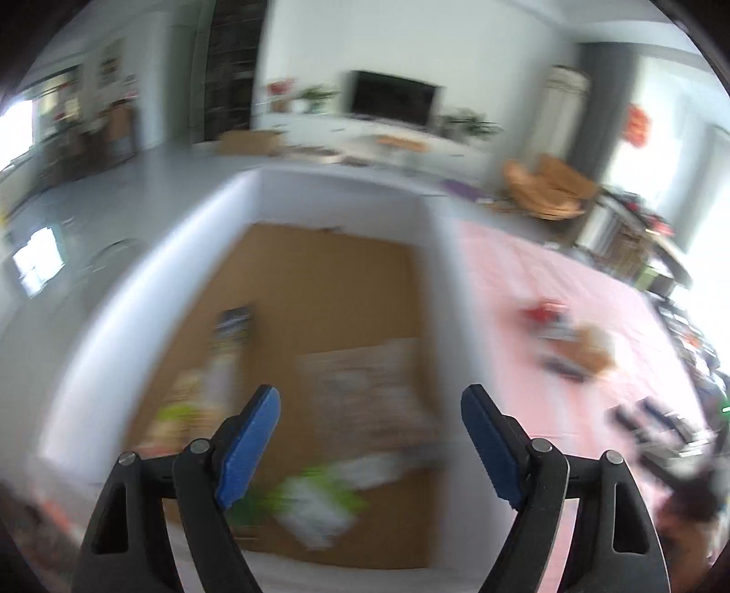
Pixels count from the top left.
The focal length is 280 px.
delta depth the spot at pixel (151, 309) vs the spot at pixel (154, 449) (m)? 0.05
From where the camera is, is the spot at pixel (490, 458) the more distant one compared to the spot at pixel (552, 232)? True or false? False
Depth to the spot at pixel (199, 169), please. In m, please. 1.98
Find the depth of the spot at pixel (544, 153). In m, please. 1.96
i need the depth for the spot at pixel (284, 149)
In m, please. 2.24
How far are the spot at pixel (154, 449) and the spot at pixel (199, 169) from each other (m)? 2.70
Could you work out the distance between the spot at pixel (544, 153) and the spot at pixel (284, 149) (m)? 2.48
